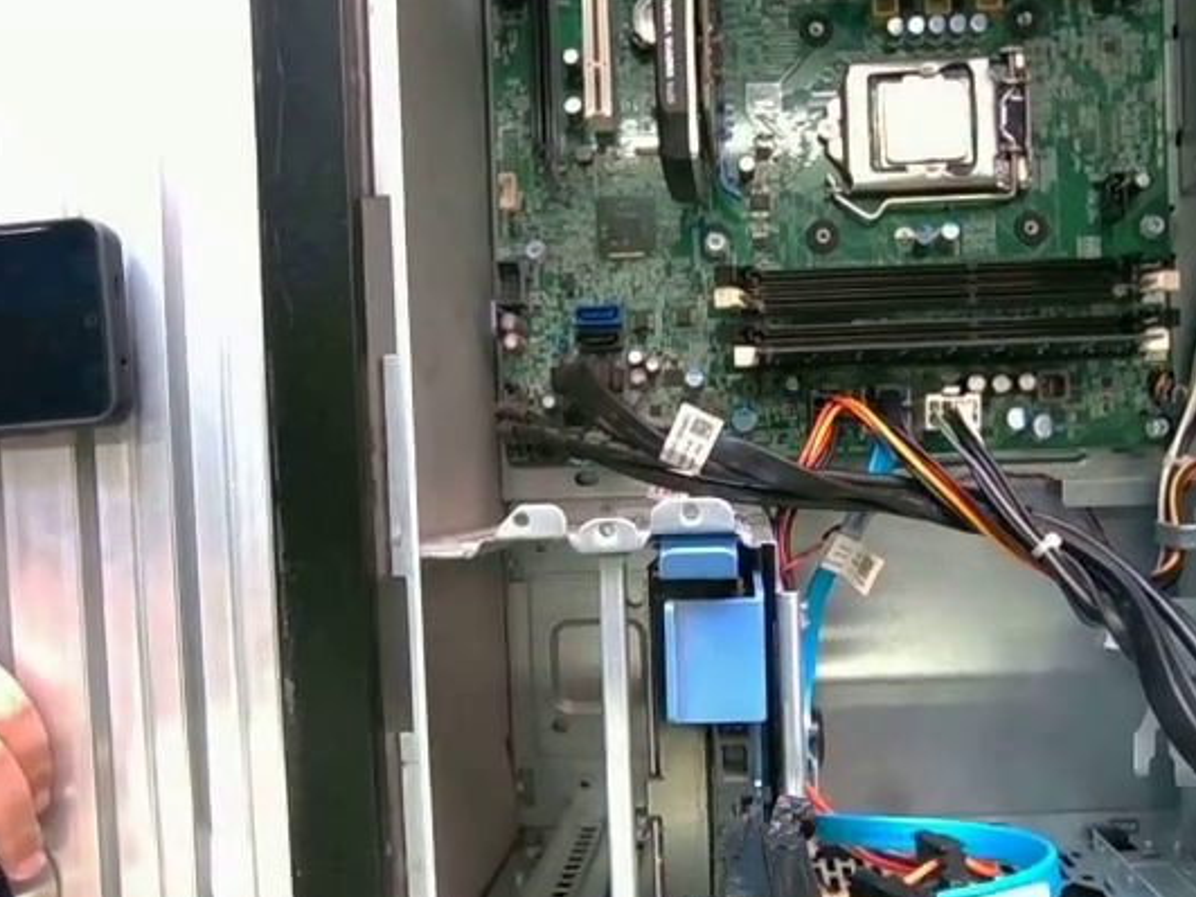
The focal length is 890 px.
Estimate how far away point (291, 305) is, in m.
0.17
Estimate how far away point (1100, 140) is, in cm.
32.1
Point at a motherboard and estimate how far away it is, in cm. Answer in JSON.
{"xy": [800, 181], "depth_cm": 32.4}
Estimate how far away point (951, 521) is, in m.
0.28
